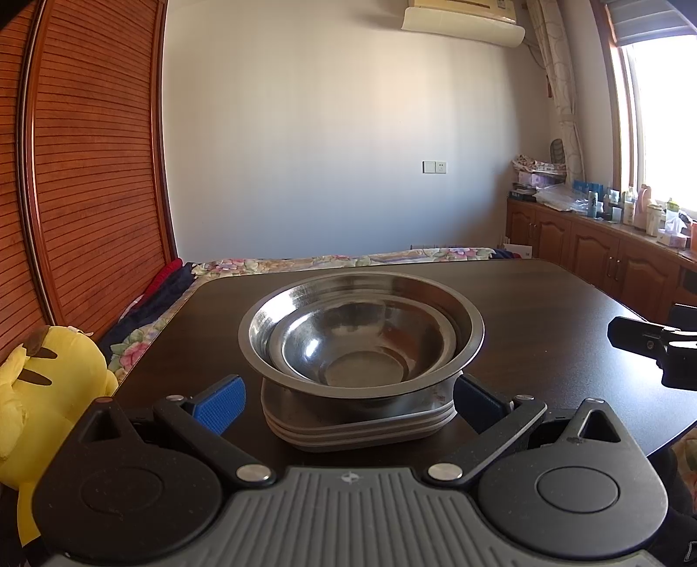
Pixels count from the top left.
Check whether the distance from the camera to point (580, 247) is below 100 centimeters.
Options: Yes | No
No
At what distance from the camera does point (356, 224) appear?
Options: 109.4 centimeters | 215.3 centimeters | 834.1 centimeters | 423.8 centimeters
215.3 centimeters
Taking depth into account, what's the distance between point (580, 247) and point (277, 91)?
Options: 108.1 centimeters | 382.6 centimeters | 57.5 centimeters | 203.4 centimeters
203.4 centimeters
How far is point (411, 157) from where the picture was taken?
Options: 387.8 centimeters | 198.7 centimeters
198.7 centimeters
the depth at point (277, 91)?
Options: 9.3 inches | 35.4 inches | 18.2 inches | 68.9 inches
68.9 inches
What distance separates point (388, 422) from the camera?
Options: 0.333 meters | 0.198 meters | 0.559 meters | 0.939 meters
0.198 meters
